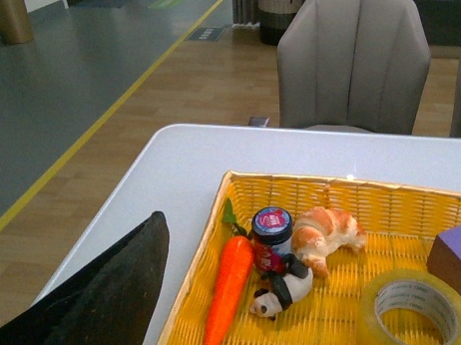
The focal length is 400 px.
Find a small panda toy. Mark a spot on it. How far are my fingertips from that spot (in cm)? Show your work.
Where the fingertips would meet: at (322, 229), depth ≈ 10.2 cm
Small panda toy: at (289, 288), depth ≈ 44.1 cm
Ahead = object depth - fingertip depth = 44.1 - 10.2 = 33.9 cm
Right of the fingertips ≈ -0.6 cm
Down from the fingertips ≈ 13.8 cm
Distance = sqrt(ahead^2 + right^2 + down^2) = sqrt(33.9^2 + (-0.6)^2 + 13.8^2) = 36.6 cm
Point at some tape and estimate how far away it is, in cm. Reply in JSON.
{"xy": [418, 291], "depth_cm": 43.7}
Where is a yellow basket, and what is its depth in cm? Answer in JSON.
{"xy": [309, 343], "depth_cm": 42.3}
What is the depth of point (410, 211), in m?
0.554
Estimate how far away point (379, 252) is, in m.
0.532
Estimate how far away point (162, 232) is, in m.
0.096
